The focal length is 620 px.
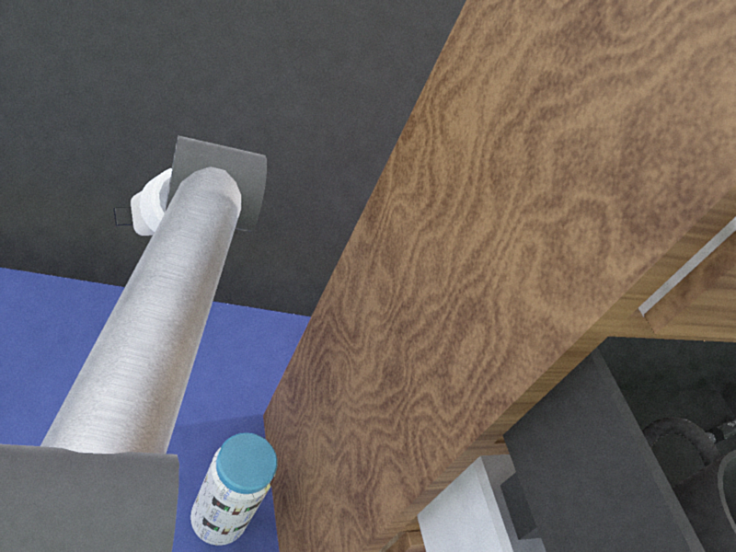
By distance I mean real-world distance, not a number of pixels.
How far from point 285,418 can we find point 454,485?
0.334m

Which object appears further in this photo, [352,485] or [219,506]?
[219,506]

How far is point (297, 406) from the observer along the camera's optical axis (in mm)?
706

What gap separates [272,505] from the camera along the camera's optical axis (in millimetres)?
761

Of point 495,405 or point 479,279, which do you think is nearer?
point 495,405

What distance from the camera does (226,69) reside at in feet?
2.645

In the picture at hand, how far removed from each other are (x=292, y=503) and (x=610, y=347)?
43.1 centimetres

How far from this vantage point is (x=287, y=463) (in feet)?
2.377

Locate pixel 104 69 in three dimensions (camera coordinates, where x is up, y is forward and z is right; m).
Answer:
(0.263, 0.791, -0.336)

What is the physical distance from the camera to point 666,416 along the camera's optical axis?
47.3 cm

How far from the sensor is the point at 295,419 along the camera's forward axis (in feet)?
2.326

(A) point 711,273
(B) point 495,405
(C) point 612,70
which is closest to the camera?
(A) point 711,273

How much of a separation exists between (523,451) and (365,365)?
0.189 metres

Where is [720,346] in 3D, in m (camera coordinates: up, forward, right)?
(-0.051, 0.449, 0.255)

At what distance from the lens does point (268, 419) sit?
81.2 cm

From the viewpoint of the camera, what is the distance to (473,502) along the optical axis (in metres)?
0.430

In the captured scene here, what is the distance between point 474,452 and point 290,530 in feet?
1.232
